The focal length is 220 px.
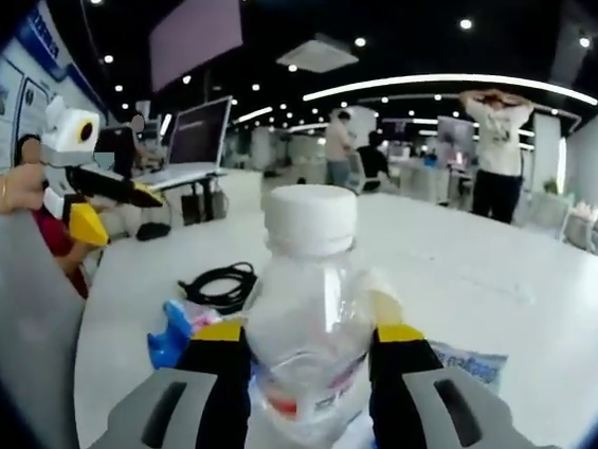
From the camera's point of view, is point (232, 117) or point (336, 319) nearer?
point (336, 319)

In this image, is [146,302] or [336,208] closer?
[336,208]

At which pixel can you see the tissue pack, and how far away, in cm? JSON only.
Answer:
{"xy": [182, 331], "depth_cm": 17.8}

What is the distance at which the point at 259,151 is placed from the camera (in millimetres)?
4632

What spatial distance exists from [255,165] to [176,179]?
4.34m

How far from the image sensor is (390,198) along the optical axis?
0.99m

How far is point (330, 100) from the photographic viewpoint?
430.8 centimetres

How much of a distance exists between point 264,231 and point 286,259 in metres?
0.48

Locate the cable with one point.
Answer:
(219, 284)

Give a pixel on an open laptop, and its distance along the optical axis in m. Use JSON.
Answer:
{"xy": [193, 143], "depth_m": 0.700}

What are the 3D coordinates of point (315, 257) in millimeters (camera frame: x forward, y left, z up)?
(73, -5, -11)

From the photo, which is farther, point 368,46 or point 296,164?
point 296,164

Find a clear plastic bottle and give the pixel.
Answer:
[306,323]

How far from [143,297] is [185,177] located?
38.1 centimetres

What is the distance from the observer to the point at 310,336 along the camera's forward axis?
0.07m

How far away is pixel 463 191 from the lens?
93.34 inches

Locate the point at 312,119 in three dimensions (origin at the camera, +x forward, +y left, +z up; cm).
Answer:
(448.0, -28.2, 227.5)

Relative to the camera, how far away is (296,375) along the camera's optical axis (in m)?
0.08

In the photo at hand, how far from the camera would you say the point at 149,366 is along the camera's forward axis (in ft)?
0.51

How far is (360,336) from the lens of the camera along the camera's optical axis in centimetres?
8.2

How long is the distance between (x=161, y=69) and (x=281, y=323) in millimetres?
1050
